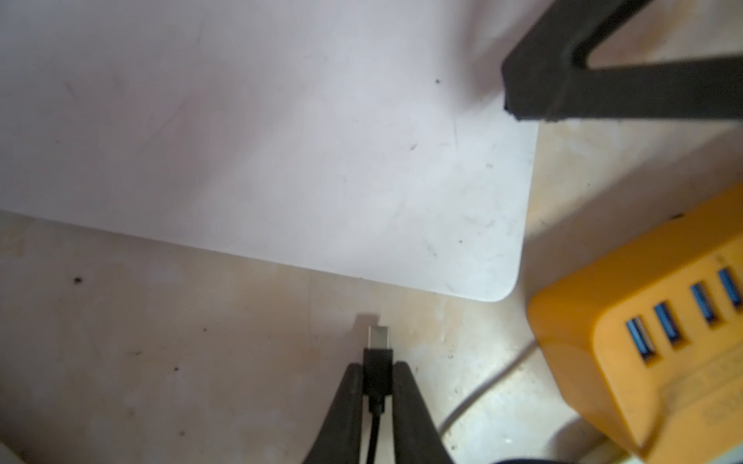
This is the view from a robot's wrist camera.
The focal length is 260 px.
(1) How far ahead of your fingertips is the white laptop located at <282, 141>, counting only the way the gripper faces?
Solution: 3.2 centimetres
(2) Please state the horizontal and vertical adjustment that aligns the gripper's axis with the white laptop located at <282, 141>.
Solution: left by 3.2 centimetres; up by 7.3 centimetres
